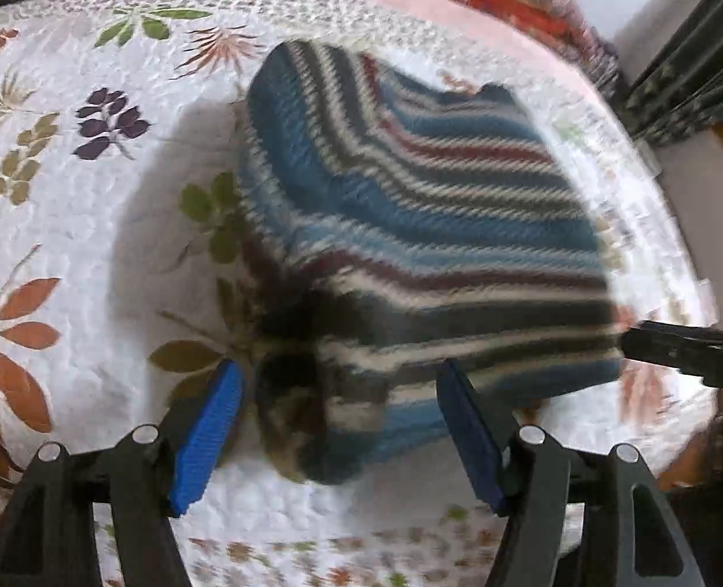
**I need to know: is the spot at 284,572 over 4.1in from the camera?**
yep

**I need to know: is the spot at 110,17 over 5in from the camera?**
yep

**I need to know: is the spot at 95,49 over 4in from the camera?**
yep

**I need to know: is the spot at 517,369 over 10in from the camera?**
nope

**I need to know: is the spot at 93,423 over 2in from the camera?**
yep

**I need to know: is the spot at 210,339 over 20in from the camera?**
nope

